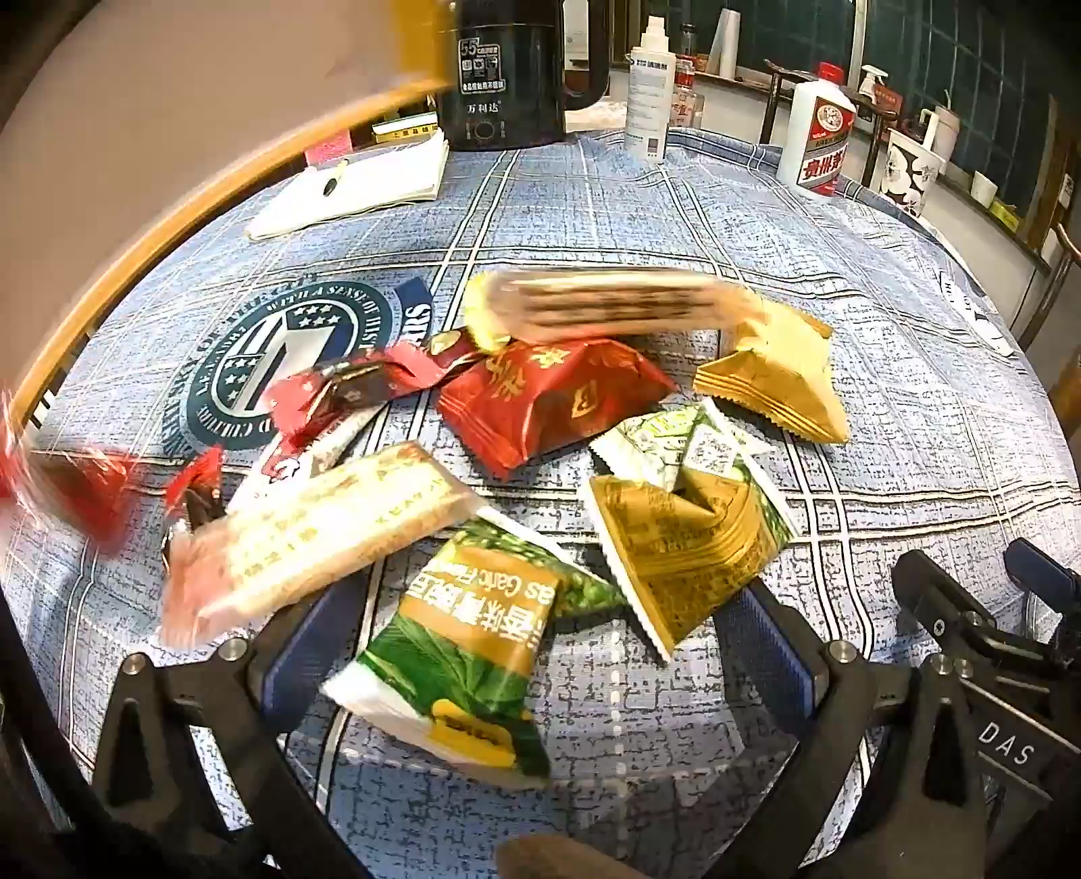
Is the red snack packet at [531, 401] less wide than 1.8 inches? Answer: Yes.
When the black electric kettle at [508, 99] is the comparison point, does the red snack packet at [531, 401] sit farther from the camera or closer to it? Answer: Closer.
To get the black electric kettle at [508, 99] to the red snack packet at [531, 401], which way does it have to go in the frame: down or up? Answer: Down.
